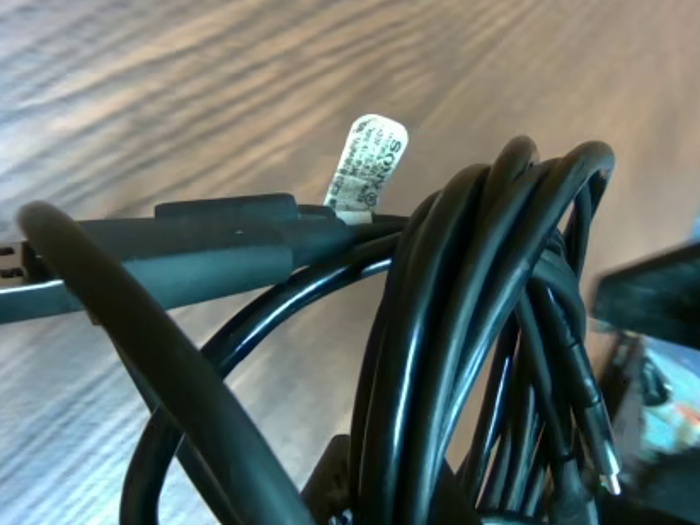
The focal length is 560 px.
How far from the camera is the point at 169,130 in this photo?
0.182m

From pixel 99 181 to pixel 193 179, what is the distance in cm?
3.0

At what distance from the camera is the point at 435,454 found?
0.076m

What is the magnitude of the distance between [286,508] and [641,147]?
1.723ft

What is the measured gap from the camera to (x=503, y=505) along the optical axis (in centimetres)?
13.0

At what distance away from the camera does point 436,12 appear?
27.1cm

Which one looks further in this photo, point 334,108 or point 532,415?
point 334,108

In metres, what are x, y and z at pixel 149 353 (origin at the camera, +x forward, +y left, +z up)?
(0.064, 0.022, -0.010)

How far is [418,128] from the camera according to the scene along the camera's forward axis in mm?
266

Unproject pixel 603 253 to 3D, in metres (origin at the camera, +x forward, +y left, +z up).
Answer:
(0.436, -0.207, 0.008)

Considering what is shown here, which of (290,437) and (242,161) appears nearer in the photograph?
(242,161)

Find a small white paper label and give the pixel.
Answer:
(368, 161)

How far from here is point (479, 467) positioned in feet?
0.434

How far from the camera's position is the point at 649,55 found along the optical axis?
48.5 centimetres

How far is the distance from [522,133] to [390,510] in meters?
0.302

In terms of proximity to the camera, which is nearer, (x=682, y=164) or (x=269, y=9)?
(x=269, y=9)

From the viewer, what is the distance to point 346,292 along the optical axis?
0.789 feet

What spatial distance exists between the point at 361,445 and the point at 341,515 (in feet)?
0.037
